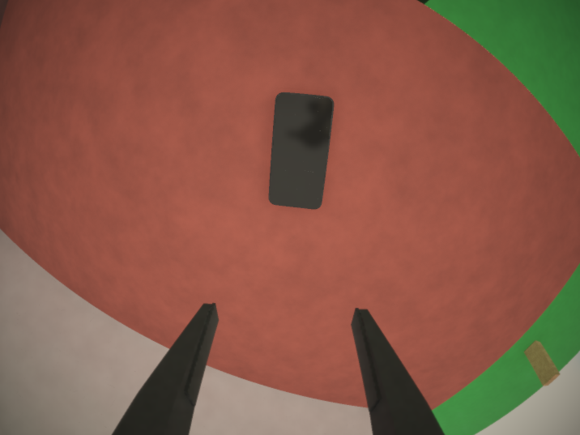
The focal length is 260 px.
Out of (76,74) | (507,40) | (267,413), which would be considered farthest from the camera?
(507,40)

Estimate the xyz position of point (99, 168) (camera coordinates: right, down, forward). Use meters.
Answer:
(-0.323, -0.082, 0.355)

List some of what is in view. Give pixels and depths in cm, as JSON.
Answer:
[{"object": "phone", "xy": [300, 149], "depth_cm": 31.3}]

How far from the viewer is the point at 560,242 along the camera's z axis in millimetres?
329

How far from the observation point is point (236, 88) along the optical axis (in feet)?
0.969

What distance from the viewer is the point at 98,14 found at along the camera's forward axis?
0.246 meters

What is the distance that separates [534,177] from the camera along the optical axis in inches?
11.51

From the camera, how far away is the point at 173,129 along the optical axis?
0.322 m

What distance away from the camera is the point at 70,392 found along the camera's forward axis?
1.006 feet

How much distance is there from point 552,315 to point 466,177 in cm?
244.2

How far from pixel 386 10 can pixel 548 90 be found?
137.8cm

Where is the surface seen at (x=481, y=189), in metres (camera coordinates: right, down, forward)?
(0.285, -0.042, 0.314)

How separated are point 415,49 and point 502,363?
2.738m

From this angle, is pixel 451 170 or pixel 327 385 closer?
pixel 451 170

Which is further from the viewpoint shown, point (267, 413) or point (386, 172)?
point (267, 413)

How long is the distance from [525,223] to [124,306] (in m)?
0.827

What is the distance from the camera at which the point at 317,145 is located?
30.9 centimetres

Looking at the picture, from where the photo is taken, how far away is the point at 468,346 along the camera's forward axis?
453mm
